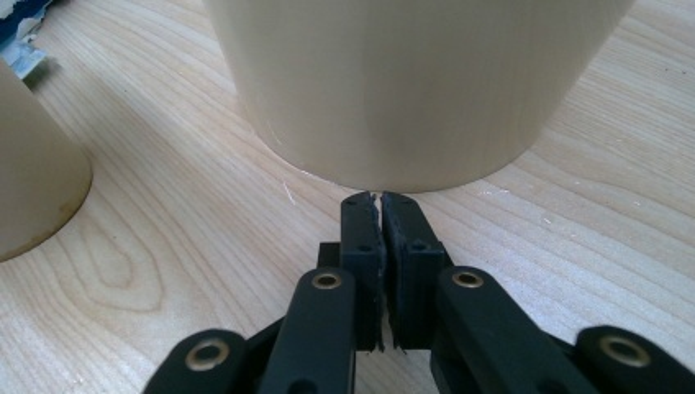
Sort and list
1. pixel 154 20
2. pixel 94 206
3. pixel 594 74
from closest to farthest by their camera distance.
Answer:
pixel 94 206
pixel 594 74
pixel 154 20

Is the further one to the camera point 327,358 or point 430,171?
point 430,171

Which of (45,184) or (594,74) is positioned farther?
(594,74)

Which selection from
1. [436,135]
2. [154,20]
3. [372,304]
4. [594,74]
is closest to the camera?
[372,304]

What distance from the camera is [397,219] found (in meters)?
0.083

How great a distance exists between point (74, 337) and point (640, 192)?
7.26 inches

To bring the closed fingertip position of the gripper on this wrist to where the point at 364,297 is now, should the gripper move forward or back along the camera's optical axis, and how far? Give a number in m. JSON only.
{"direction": "back", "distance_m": 0.040}

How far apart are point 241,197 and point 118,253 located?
0.140ft

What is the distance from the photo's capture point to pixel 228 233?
0.118 meters

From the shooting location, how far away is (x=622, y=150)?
13.1 cm

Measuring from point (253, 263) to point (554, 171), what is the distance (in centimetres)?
10.9

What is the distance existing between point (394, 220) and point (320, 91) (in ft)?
0.132

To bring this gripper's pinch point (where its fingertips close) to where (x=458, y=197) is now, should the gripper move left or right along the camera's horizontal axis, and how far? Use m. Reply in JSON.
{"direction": "right", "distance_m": 0.029}

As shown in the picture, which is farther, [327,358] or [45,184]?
[45,184]

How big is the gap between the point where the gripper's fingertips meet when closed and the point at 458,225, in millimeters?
28

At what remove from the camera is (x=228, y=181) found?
0.424ft

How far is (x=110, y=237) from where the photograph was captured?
0.118 metres

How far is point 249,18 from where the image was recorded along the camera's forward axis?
90 mm

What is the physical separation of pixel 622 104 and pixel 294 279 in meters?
0.147

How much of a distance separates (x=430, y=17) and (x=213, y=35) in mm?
141

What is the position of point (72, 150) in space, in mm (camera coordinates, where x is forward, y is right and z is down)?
(126, -97, -16)

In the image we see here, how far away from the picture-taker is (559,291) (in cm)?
10.4

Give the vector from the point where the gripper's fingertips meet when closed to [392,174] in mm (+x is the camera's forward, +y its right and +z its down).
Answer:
(3, 6, -14)

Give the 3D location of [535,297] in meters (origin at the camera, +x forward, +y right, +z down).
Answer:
(0.103, 0.055, 0.030)

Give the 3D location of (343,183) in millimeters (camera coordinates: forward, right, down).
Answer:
(125, -1, -5)

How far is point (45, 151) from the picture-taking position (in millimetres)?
111

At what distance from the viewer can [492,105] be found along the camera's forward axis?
0.318ft
